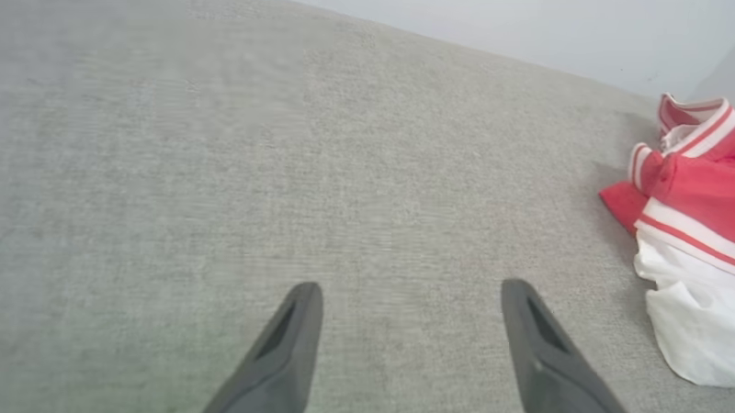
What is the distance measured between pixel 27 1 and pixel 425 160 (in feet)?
0.739

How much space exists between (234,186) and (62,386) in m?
0.091

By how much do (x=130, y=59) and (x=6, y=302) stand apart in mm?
137

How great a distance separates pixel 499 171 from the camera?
9.63 inches

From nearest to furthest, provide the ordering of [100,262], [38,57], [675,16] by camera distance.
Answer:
[100,262], [38,57], [675,16]

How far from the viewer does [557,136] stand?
0.923ft

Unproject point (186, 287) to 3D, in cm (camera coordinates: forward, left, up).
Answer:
(16.2, 6.2, -2.8)

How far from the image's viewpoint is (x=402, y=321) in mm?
173

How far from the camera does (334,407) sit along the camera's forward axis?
148 mm

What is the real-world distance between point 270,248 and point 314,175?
0.148 feet

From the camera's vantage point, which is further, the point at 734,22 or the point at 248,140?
the point at 734,22

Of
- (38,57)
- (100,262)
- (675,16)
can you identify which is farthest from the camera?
(675,16)

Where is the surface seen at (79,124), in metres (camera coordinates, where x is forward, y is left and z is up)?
(0.199, 0.119, 0.034)

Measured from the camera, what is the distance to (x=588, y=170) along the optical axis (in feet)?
0.874

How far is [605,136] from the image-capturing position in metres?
0.300

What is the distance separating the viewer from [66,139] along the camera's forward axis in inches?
7.54

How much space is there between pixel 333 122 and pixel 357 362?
129 millimetres

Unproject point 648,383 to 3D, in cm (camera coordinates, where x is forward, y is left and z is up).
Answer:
(18.1, -12.2, -7.7)

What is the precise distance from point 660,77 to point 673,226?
1.813 ft

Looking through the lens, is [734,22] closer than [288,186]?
No

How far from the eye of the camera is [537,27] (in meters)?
0.546

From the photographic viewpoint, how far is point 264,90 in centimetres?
24.4
